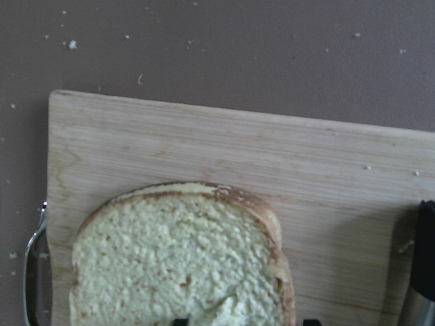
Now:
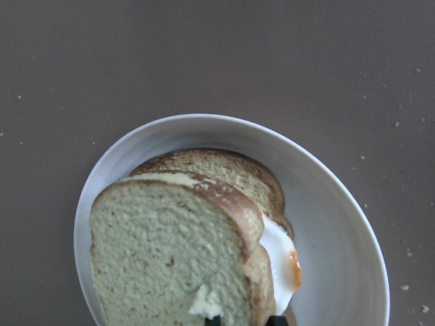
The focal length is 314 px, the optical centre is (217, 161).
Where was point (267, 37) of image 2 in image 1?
out of view
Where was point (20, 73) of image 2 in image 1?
out of view
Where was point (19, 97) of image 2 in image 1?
out of view
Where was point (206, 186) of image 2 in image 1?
moved
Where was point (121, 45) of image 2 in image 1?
out of view
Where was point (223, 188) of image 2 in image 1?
moved
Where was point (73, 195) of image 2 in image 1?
out of view
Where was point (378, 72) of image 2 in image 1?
out of view
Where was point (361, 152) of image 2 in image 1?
out of view
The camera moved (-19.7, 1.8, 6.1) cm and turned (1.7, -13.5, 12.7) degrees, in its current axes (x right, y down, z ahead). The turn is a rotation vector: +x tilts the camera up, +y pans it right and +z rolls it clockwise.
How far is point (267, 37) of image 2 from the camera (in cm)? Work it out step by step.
In image 1: out of view, so can't triangulate
Estimated depth: about 18.0 cm
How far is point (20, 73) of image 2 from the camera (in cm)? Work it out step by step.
In image 1: out of view, so can't triangulate
Estimated depth: about 26.0 cm
